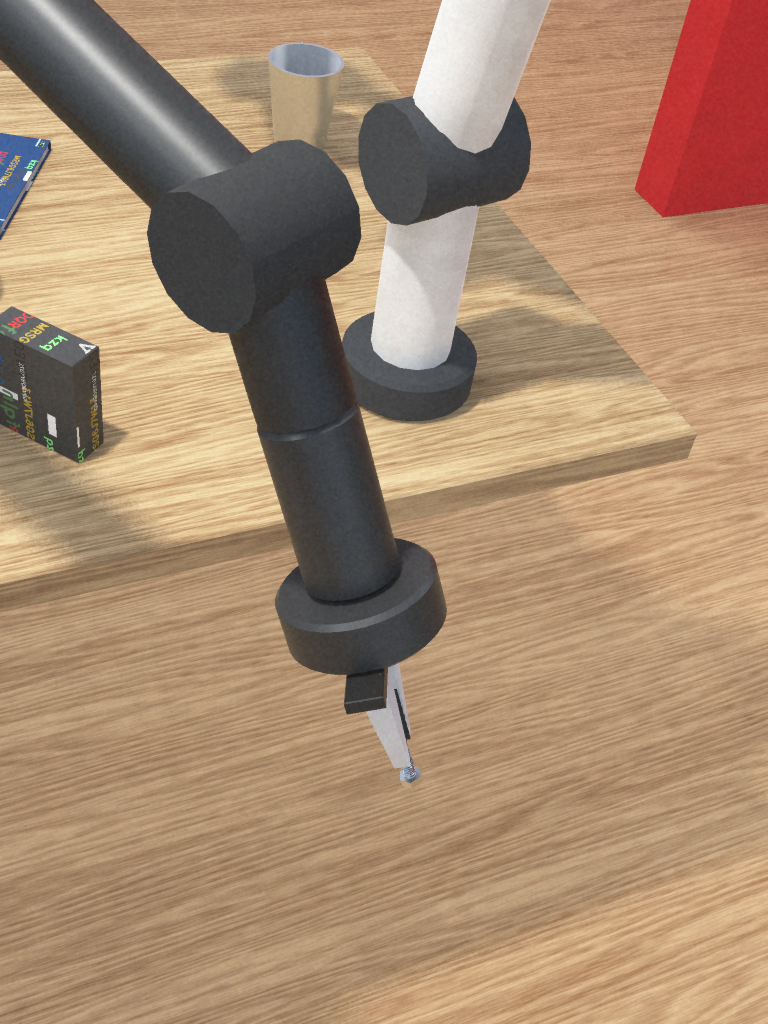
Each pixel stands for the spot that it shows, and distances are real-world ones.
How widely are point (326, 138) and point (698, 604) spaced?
108.2cm

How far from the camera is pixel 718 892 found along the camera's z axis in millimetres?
1604

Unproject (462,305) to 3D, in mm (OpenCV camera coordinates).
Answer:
(67, -175, 1043)

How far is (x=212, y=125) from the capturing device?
1.430 ft

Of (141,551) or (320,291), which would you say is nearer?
(320,291)

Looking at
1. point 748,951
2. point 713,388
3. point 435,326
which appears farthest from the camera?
point 713,388

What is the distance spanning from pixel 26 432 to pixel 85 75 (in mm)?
457

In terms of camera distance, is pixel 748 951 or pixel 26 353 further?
pixel 748 951

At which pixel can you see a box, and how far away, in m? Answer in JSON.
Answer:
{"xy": [50, 385], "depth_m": 0.813}

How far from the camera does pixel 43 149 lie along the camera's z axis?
3.669 feet

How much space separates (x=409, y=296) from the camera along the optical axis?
0.871 meters

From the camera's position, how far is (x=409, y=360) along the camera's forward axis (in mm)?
909

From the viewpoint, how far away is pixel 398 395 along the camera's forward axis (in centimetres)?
90.5

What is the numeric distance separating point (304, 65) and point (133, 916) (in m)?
0.990

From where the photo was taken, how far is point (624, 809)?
167.7 centimetres

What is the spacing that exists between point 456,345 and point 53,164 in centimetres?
44.2

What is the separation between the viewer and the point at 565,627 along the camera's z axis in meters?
1.900

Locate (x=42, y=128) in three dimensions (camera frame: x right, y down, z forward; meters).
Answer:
(-0.323, -0.363, 1.166)
